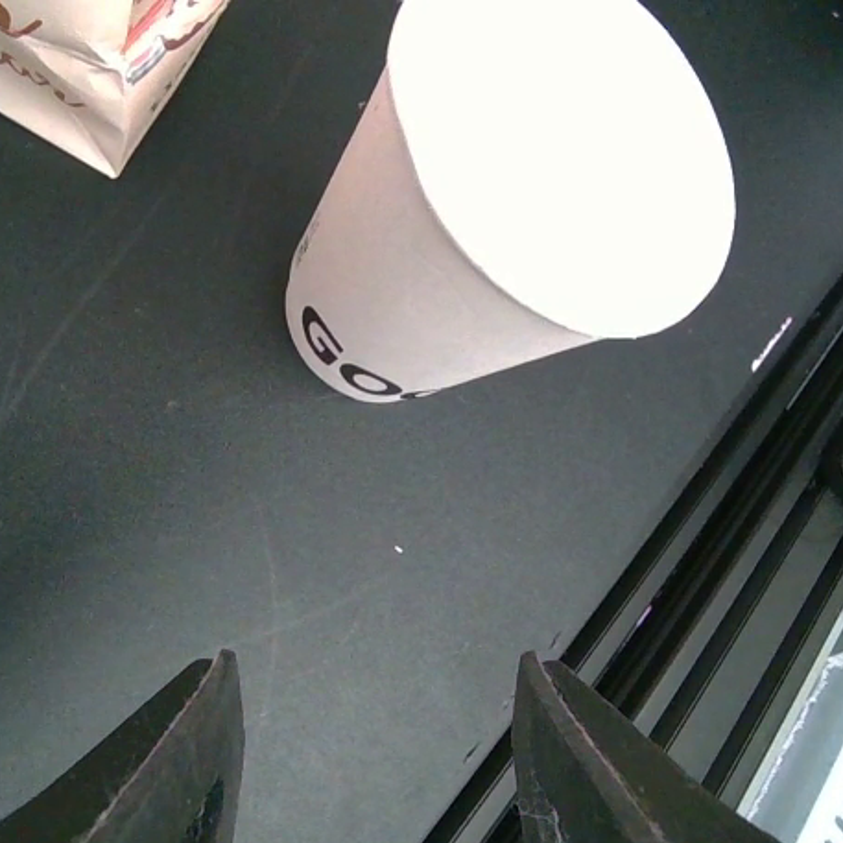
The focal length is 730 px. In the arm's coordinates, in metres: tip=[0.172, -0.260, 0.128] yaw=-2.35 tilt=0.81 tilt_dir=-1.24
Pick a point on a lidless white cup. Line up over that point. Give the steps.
Lidless white cup: at (519, 203)
Going straight down, the gripper lands at: (197, 665)
Offset right in the image ≈ 0.033 m
Offset up in the image ≈ 0.089 m
Image right, in the arm's axes = (cos(yaw), sin(yaw)) = (cos(-2.35), sin(-2.35)) = (-0.703, -0.711)
Image up, in the arm's axes = (-sin(yaw), cos(yaw)) = (0.711, -0.703)
Move = offset right × image right + offset up × image up = 0.033 × (-0.703, -0.711) + 0.089 × (0.711, -0.703) = (0.040, -0.086) m
New position = tip + move = (0.172, -0.260) + (0.040, -0.086) = (0.212, -0.346) m
Length of the move = √(0.040² + (-0.086)²) = 0.095 m
Lined up before moving (within 0.02 m)? 0.095 ≥ 0.02, so no
